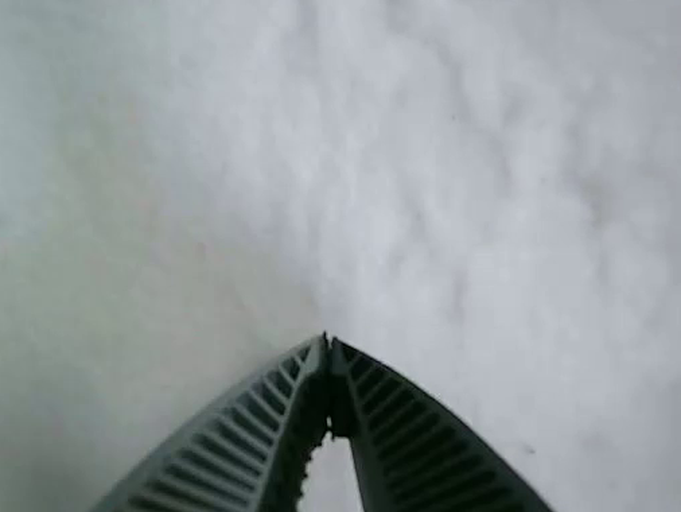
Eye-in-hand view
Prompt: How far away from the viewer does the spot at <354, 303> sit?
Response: About 130 millimeters

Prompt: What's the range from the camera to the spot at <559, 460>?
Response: About 129 millimeters

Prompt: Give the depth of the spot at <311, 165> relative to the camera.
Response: About 126 millimeters

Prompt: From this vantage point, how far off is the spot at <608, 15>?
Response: About 111 millimeters

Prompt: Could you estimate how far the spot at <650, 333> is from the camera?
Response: About 121 millimeters

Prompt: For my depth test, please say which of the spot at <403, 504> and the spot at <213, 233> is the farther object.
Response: The spot at <213, 233>

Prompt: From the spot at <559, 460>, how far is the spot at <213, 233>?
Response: About 87 millimeters

